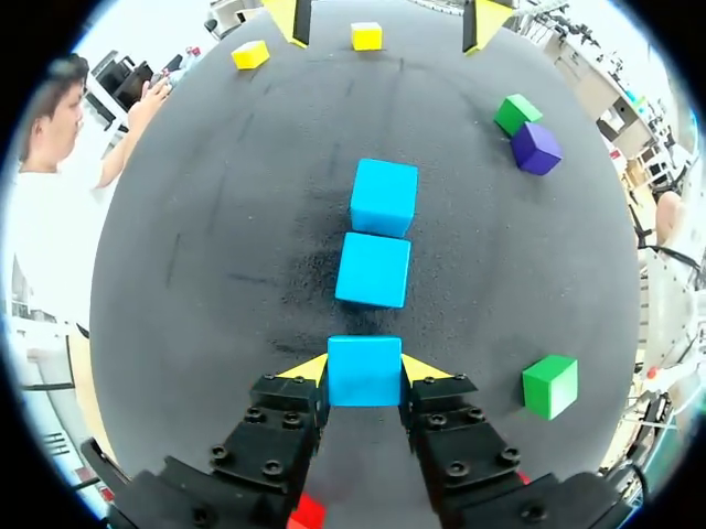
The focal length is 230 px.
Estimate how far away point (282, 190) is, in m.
0.141
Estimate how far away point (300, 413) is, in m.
0.065
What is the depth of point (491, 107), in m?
0.159
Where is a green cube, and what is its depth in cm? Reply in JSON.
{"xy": [543, 399], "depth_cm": 9.3}
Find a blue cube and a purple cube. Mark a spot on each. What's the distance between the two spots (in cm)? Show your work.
Blue cube: pixel (383, 197), depth ≈ 10.7 cm
Purple cube: pixel (535, 148), depth ≈ 11.8 cm
Difference in the image plane ≈ 12.9 cm
Depth difference = 11.8 - 10.7 = 1.1 cm
Total distance = sqrt(difference in the image plane^2 + depth difference^2) = sqrt(12.9^2 + 1.1^2) = 12.9 cm
